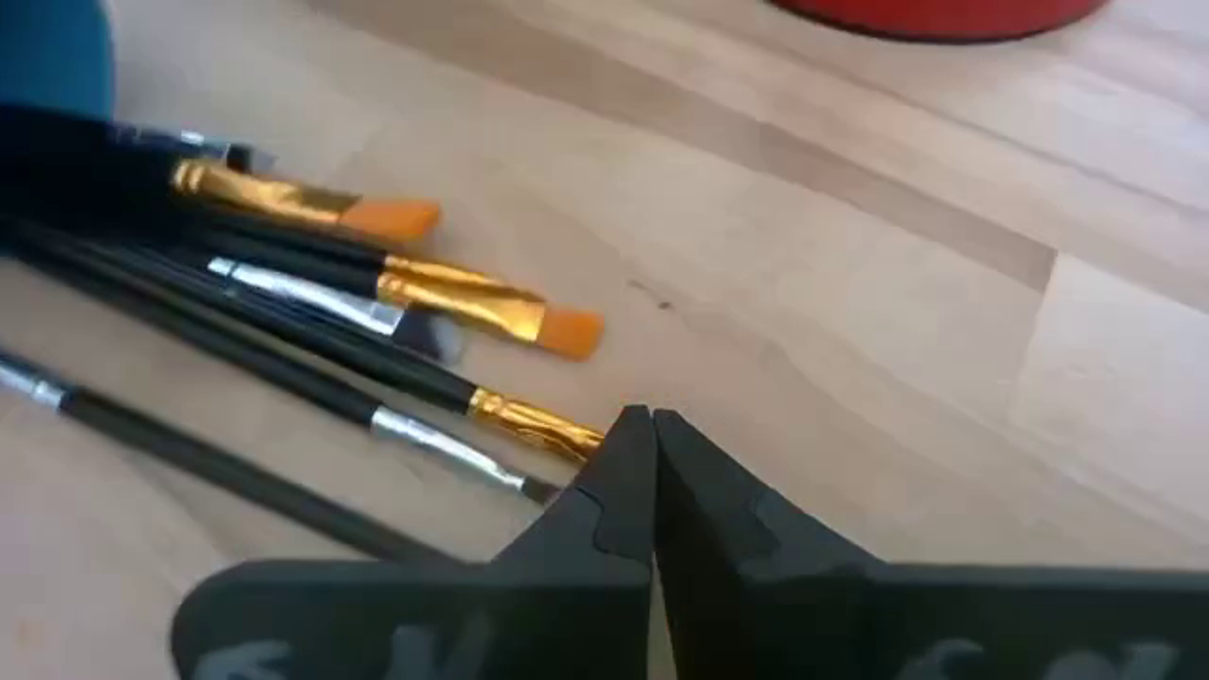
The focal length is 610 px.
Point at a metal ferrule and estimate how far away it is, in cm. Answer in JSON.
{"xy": [391, 424], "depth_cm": 11.3}
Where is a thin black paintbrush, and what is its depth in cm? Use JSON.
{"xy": [127, 425], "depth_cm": 11.3}
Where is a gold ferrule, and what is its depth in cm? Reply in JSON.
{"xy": [208, 180], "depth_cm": 13.0}
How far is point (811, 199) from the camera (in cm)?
13.9
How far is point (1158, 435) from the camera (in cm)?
11.5
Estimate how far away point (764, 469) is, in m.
0.112
